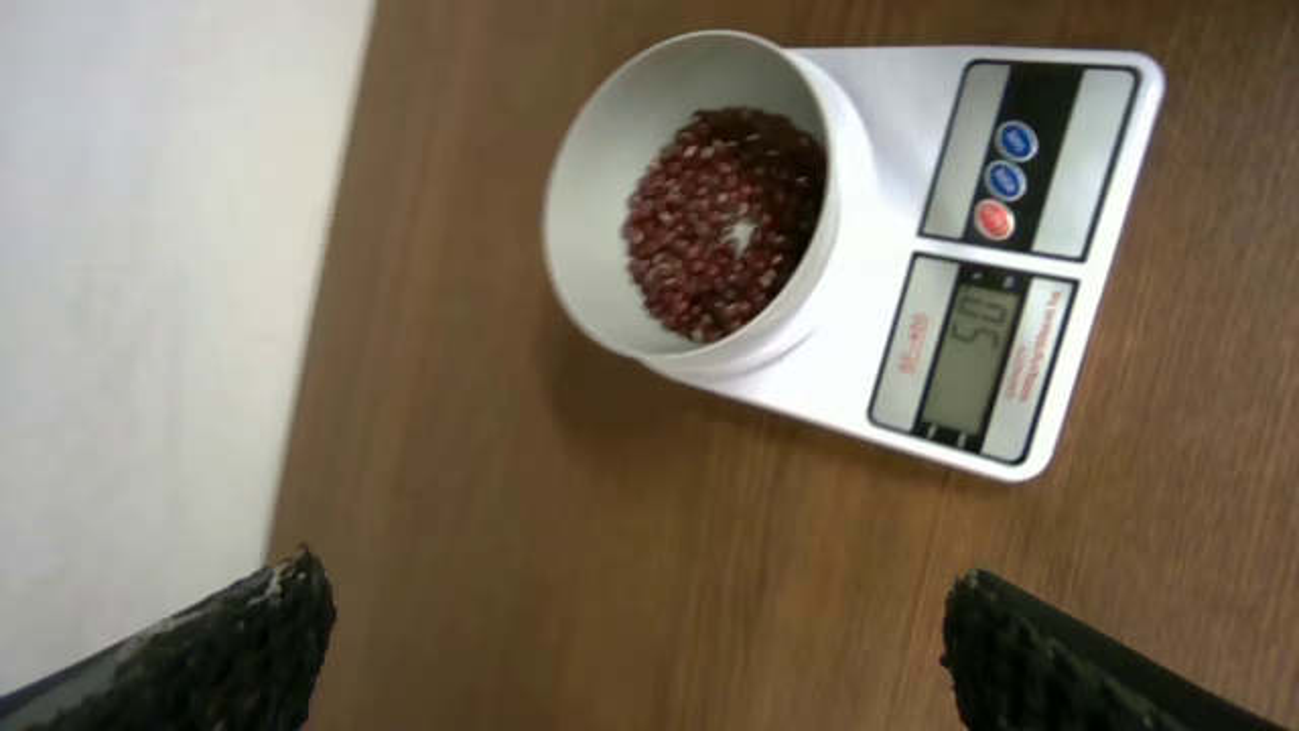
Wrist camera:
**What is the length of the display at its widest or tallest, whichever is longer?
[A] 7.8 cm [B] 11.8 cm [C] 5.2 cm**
C

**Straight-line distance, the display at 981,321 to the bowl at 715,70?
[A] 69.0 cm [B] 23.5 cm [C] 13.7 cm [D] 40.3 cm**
C

